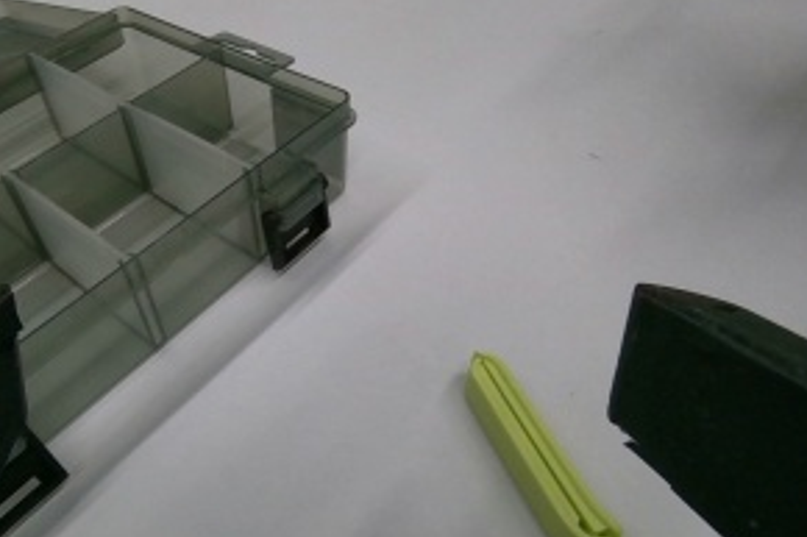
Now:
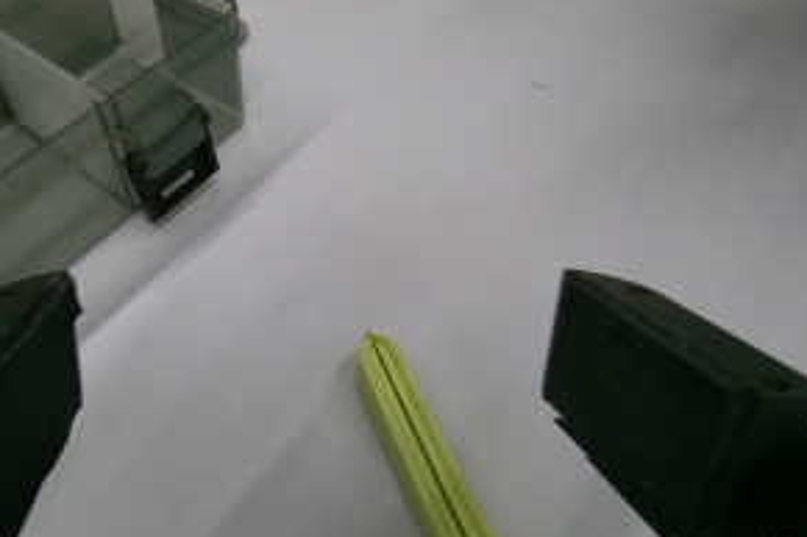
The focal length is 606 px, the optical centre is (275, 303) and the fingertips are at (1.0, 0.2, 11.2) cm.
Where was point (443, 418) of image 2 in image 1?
[547, 419]
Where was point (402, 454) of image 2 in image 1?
[516, 447]
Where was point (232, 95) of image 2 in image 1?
[337, 168]
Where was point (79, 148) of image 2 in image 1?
[232, 205]
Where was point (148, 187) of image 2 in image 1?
[278, 239]
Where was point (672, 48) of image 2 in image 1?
[709, 124]
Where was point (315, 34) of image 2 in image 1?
[398, 119]
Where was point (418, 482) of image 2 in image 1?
[533, 468]
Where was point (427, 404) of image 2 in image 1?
[533, 408]
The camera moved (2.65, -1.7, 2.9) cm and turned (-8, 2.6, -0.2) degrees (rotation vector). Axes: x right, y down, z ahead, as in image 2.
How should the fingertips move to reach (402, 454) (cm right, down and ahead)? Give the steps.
Same point in image 1: (516, 447)
Lens distortion: small
Corrected for the turn = (516, 447) rotated by (8, -2.6, 0.2) degrees = (479, 359)
Shift in y = 359 − 454 = -95 px
Pixels from centre = 359 − 303 = 56 px
Depth = (focal length × move down − pixels from centre × move ahead) / shift = (606 × (-1.7) − 56 × 2.9) / (-95) = (-1030.2 − 162.4) / (-95) = -1192.6 / (-95) = 12.6 cm
Right of the camera = (x − centre x) × depth / focal length = (402 − 275) × 12.6 / 606 = 2.6 cm
Down from the camera = (y − centre y) × depth / focal length = (454 − 303) × 12.6 / 606 = 3.1 cm
Offset = (right, down, depth) − fingertips = (2.6, 3.1, 12.6) − (1.0, 0.2, 11.2) = (1.6, 2.9, 1.4) cm
Between the fingers? no
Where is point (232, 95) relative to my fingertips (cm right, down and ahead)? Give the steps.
Same point in image 1: (337, 168)
Lens distortion: small
Corrected for the turn = (337, 168) rotated by (8, -2.6, 0.2) degrees = (312, 77)
Shift in x = 312 − 232 = 80 px
Pixels from centre = 312 − 275 = 37 px
Depth = (focal length × move right − pixels from centre × move ahead) / shift = (606 × 2.65 − 37 × 2.9) / 80 = (1605.9 − 107.3) / 80 = 1498.6 / 80 = 18.7 cm
Right of the camera = (x − centre x) × depth / focal length = (232 − 275) × 18.7 / 606 = -1.3 cm
Down from the camera = (y − centre y) × depth / focal length = (95 − 303) × 18.7 / 606 = -6.4 cm
Offset = (right, down, depth) − fingertips = (-1.3, -6.4, 18.7) − (1.0, 0.2, 11.2) = (-2.3, -6.6, 7.5) cm
Between the fingers? no
